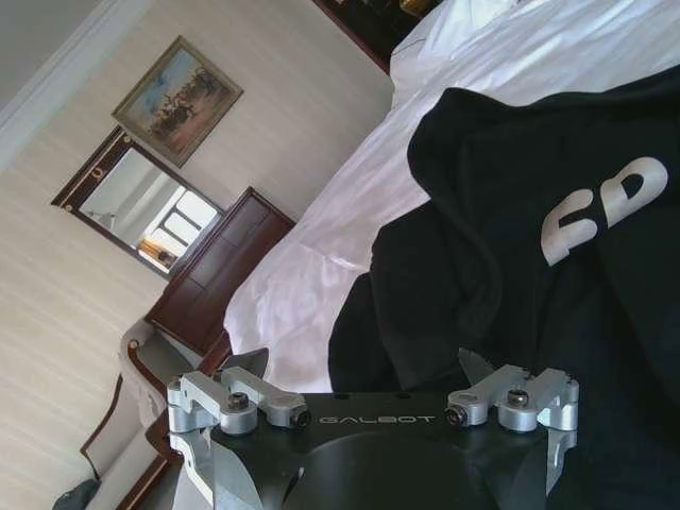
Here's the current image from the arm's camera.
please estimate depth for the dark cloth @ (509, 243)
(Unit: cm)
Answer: 25.6 centimeters
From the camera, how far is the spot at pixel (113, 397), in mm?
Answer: 3143 millimeters
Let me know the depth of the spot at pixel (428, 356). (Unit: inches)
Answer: 9.3 inches
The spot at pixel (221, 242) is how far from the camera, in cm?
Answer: 287.1 centimeters
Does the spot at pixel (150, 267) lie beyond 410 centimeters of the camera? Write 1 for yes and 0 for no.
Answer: 0
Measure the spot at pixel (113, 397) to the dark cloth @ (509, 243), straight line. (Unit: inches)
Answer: 140.7 inches
